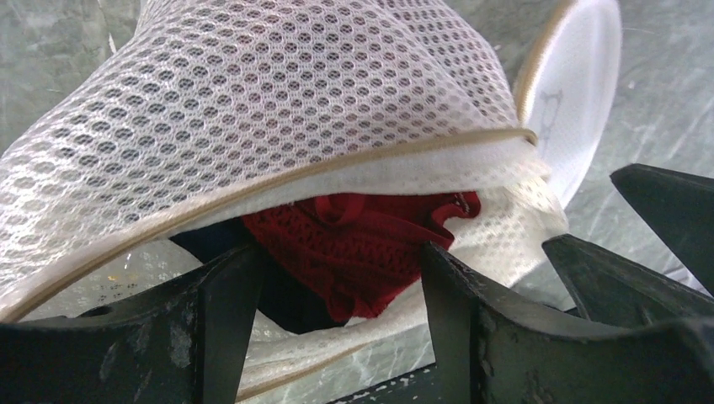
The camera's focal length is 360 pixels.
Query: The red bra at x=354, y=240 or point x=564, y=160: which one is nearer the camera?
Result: The red bra at x=354, y=240.
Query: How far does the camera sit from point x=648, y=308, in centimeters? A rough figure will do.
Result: About 12 centimeters.
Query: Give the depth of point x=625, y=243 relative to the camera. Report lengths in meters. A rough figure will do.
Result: About 0.35 meters.
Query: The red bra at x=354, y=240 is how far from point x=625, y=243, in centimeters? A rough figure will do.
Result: About 34 centimeters.
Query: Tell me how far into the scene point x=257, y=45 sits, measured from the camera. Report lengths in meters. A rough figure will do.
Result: About 0.11 meters.
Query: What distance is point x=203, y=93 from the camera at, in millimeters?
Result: About 101 millimeters.
